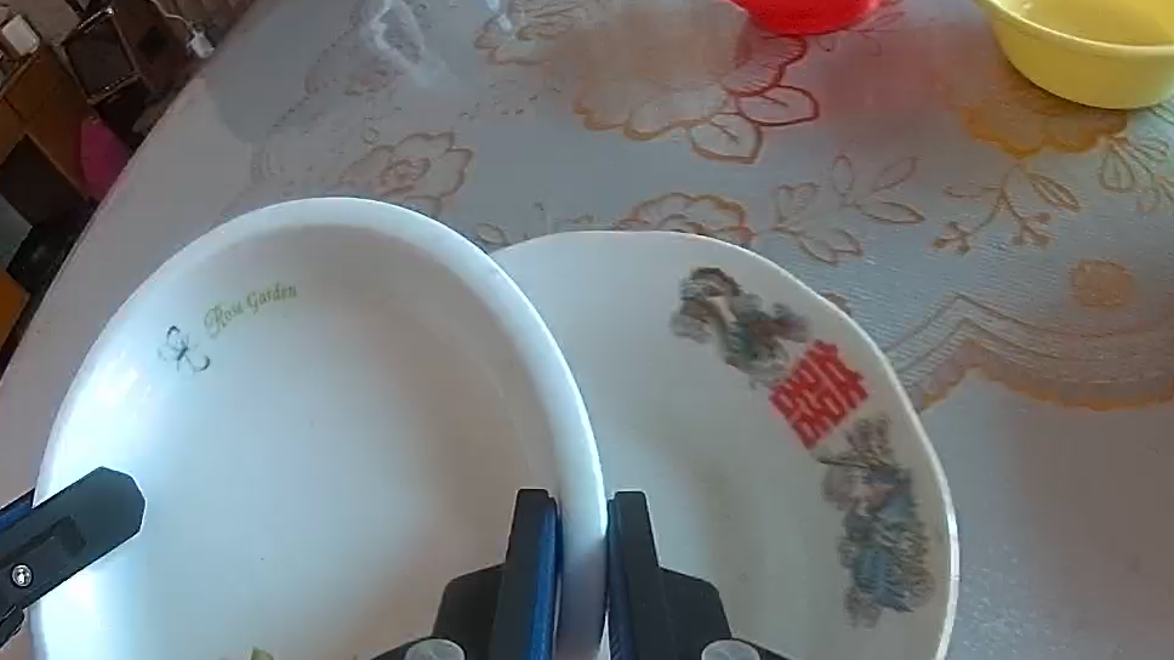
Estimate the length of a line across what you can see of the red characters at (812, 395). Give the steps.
Real span ≈ 1.9 cm
Opposite edges: (785, 419), (847, 365)
Span in the image = sqrt((847 - 785)^2 + (419 - 365)^2) = 82 px
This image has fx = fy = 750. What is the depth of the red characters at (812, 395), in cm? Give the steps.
Distance from the camera = focal length * real span / span in the image = 750 * 1.9 / 82 = 17.4 cm
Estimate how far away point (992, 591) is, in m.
0.154
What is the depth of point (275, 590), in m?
0.148
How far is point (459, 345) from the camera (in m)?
0.148
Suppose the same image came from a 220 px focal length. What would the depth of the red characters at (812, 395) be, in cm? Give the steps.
Distance from the camera = focal length * real span / span in the image = 220 * 1.9 / 82 = 5.1 cm
